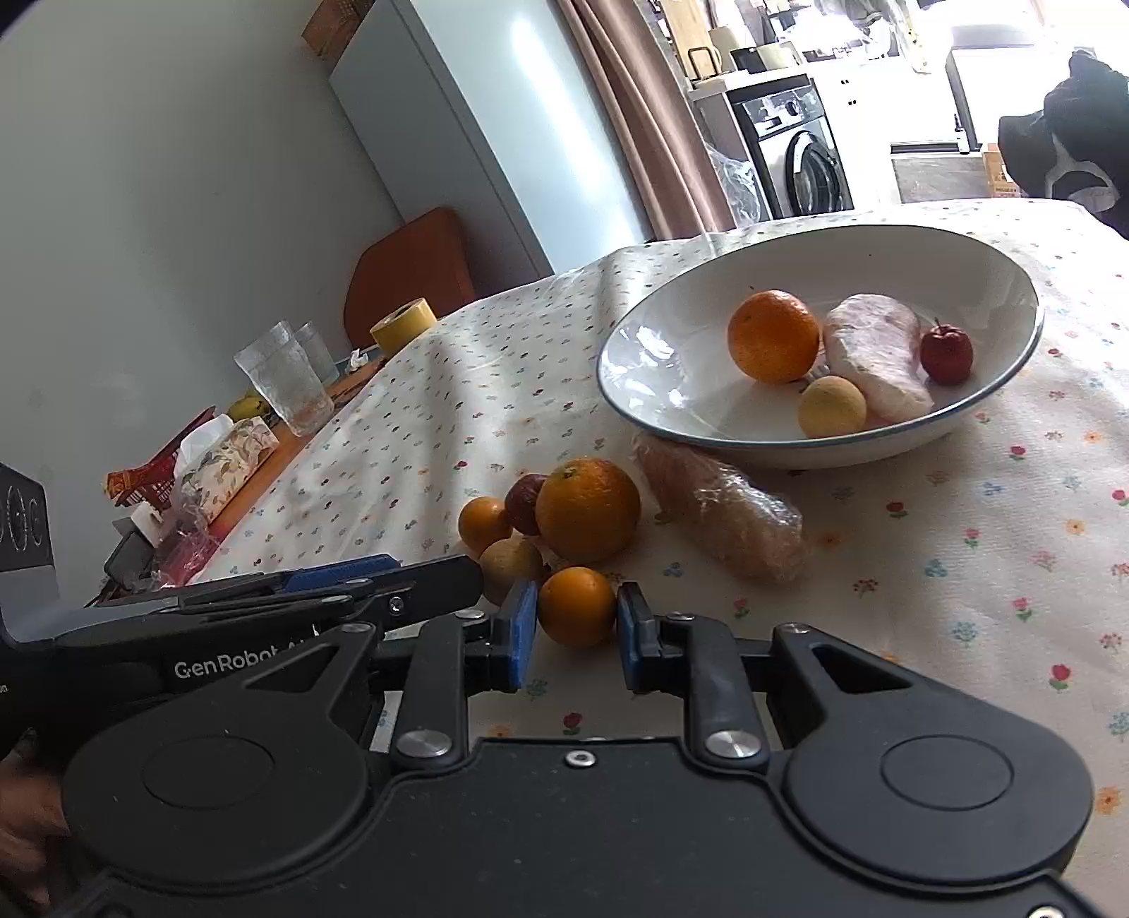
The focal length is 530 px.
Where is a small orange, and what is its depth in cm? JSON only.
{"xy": [576, 606], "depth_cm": 12.4}
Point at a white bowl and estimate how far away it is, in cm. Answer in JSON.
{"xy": [655, 340], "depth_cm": 25.9}
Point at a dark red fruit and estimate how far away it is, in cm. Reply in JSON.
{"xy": [526, 503], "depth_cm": 20.7}
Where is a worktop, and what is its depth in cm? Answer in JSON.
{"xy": [952, 565], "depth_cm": 12.2}
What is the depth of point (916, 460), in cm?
15.7
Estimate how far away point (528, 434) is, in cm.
29.2
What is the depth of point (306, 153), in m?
1.075
